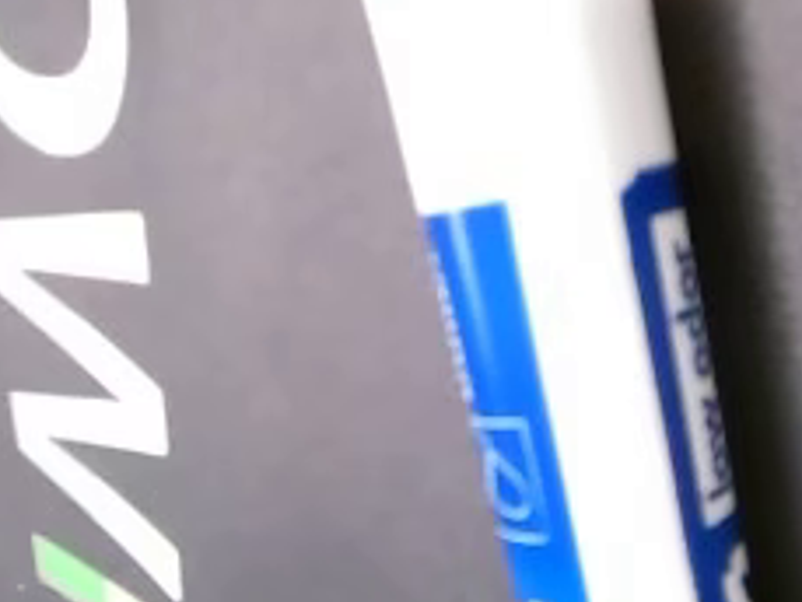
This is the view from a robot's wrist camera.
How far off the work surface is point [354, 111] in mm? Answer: 0
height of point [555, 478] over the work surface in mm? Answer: 17
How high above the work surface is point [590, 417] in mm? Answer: 15
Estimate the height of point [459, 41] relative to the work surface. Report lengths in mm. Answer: 16
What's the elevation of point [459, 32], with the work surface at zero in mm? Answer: 16
